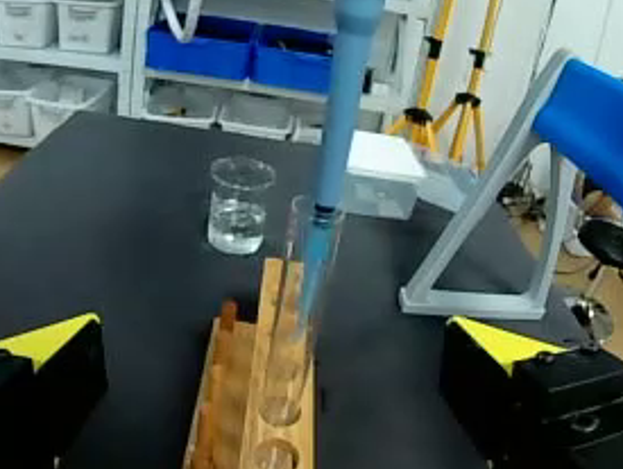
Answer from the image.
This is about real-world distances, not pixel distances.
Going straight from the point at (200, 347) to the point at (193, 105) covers 188.5cm.
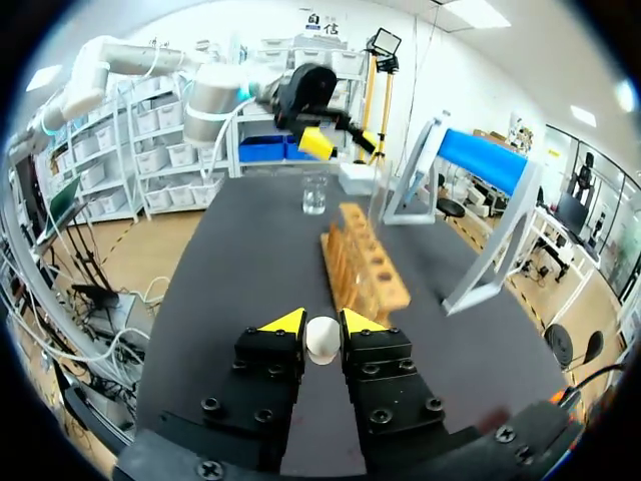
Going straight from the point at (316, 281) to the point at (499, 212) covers 360.0cm.
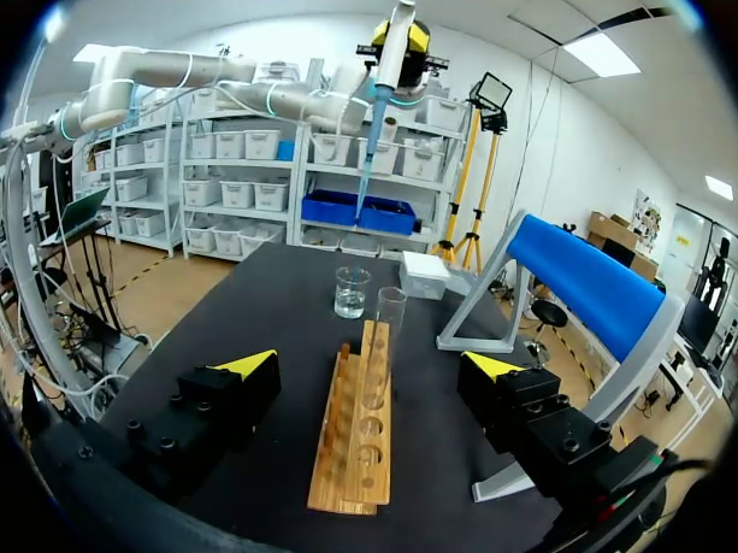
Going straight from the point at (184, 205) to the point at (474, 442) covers 254.3cm.
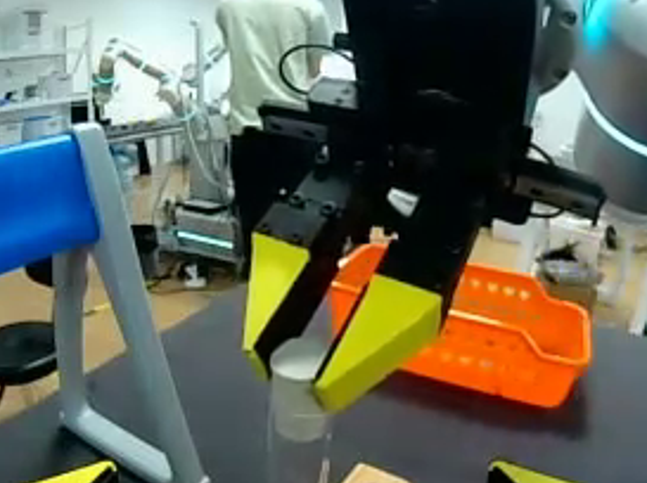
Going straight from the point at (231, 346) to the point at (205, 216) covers 224.5cm.
